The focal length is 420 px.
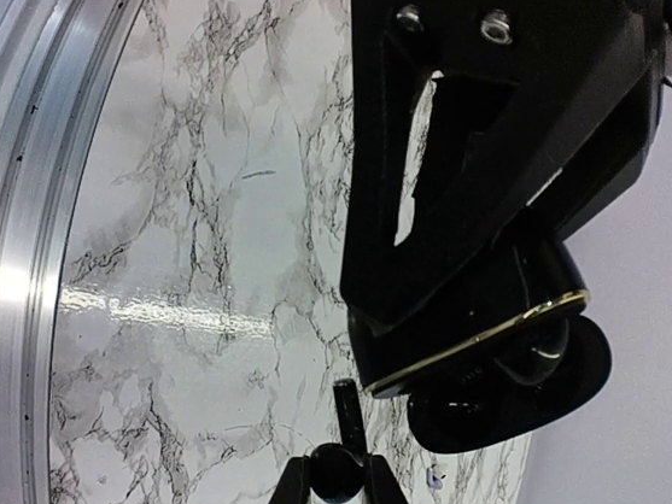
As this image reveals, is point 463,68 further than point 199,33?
No

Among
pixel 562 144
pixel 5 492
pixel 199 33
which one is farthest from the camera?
pixel 199 33

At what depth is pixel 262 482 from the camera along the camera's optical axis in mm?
289

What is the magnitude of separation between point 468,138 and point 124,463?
0.268m

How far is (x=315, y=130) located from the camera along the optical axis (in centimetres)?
33.2

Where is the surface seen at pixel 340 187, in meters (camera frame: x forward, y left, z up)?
(0.349, -0.004, 0.054)

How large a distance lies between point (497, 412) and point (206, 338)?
220mm

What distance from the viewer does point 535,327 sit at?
0.232 feet

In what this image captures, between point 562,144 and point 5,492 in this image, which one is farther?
point 5,492

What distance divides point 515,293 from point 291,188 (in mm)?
258

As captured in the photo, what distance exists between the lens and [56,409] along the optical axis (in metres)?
0.198

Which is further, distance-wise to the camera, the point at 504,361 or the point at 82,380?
the point at 82,380

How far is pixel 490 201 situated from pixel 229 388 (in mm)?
254

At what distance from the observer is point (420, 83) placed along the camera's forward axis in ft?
0.303

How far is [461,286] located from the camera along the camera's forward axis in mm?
80

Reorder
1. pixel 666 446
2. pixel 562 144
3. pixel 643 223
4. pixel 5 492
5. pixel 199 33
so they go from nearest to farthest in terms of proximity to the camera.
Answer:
pixel 562 144 → pixel 5 492 → pixel 199 33 → pixel 666 446 → pixel 643 223

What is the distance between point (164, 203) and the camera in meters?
0.251

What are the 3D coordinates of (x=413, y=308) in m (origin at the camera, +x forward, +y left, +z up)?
(0.080, -0.015, -0.011)

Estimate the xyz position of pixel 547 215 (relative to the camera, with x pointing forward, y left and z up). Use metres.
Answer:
(0.093, -0.052, 0.009)

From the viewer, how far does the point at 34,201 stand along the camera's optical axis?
0.650ft

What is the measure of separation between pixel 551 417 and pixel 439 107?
0.088 m

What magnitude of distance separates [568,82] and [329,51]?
1.074 ft

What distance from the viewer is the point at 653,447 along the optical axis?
0.485 metres
